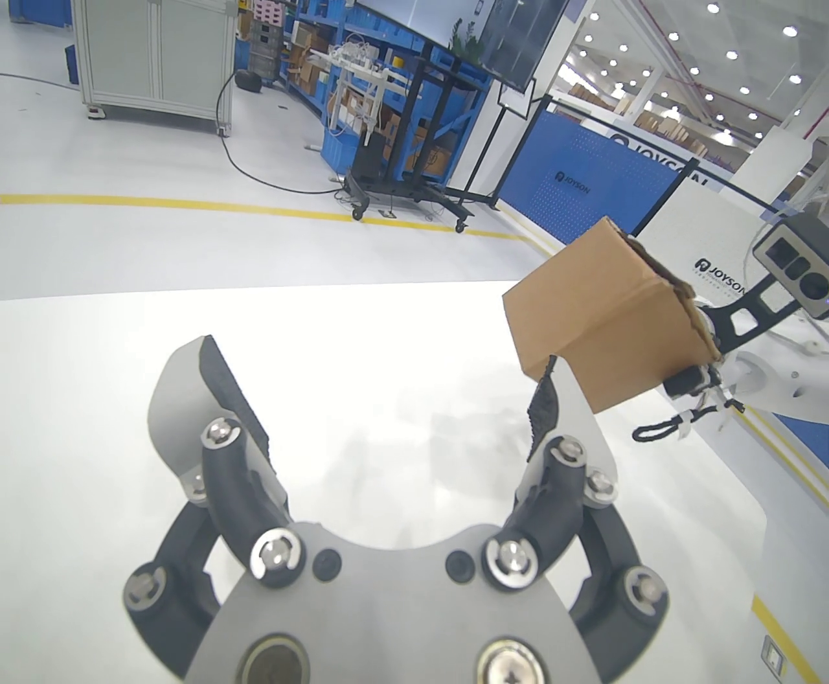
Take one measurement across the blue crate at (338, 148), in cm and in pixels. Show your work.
Actual span ≈ 36.4 cm
Edge pixels: (335, 172), (342, 131)
Span in pixels = sqrt((342 - 335)^2 + (172 - 131)^2) = 42 px
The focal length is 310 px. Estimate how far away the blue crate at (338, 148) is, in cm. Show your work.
Depth = focal length * actual span / span in pixels = 310 * 36.4 / 42 = 268.7 cm
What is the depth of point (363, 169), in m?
2.185
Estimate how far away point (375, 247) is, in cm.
192.4
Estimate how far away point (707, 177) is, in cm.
213.5
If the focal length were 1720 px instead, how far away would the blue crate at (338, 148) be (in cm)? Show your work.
Depth = focal length * actual span / span in pixels = 1720 * 36.4 / 42 = 1490.7 cm
